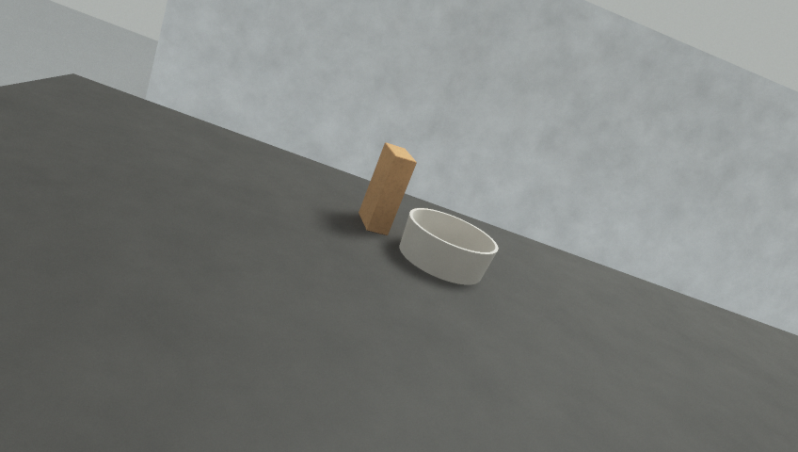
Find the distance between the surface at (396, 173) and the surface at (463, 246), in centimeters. 13
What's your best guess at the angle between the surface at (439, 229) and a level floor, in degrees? 85
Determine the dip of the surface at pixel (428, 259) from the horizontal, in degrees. 85
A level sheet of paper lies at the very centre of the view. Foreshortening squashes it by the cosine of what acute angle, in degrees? 72
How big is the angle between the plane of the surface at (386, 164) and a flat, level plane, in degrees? 89
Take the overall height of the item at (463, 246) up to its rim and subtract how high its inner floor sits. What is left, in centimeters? 4
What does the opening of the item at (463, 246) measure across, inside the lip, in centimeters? 10
